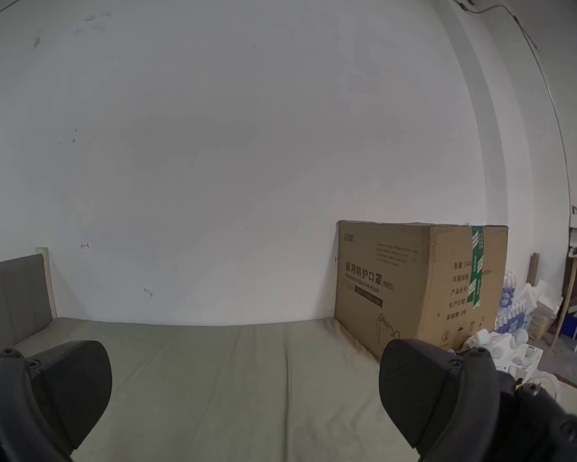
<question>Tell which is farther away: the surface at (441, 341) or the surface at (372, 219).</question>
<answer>the surface at (372, 219)</answer>
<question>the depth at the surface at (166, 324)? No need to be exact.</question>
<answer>roughly 990 mm</answer>
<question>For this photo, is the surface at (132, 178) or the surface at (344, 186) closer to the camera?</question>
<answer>the surface at (132, 178)</answer>
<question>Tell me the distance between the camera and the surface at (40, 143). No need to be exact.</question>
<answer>roughly 744 mm</answer>
